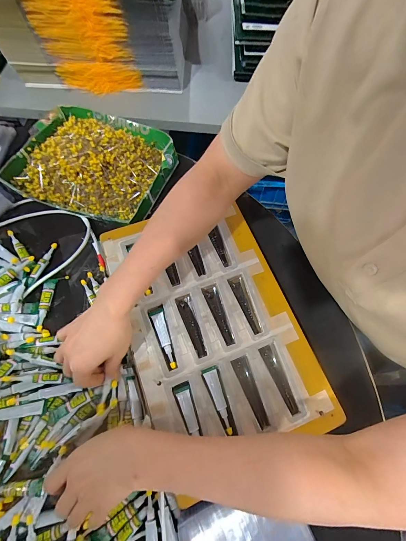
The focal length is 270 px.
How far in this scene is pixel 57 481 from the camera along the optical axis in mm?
315

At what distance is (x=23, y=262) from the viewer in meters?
0.47

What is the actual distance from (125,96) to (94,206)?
0.33 metres

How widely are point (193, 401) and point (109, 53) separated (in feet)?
2.24

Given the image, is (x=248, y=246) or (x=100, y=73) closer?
(x=248, y=246)

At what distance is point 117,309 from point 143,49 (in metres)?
0.56

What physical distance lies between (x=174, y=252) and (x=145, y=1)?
1.593ft

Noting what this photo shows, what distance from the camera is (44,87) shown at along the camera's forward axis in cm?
67.8

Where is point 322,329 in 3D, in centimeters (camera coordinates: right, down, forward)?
(18.9, 9.3, 39.7)

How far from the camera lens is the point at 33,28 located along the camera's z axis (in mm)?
584

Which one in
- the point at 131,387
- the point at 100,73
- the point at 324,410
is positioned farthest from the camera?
the point at 100,73

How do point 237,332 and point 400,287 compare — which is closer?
point 400,287

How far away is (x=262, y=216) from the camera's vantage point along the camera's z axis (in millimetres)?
504

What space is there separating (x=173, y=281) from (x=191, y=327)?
0.243ft

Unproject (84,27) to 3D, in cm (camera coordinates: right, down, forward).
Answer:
(-21.5, -45.8, 56.7)

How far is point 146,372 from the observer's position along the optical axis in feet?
1.19

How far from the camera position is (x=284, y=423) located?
0.32m

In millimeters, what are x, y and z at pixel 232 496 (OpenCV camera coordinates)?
(27, 192, 221)

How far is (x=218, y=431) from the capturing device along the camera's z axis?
0.32 metres

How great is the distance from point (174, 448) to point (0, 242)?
45.5cm

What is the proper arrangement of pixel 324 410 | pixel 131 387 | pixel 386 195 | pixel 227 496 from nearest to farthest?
pixel 386 195 < pixel 227 496 < pixel 324 410 < pixel 131 387

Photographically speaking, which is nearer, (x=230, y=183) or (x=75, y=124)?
(x=230, y=183)

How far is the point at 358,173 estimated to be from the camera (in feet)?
0.71
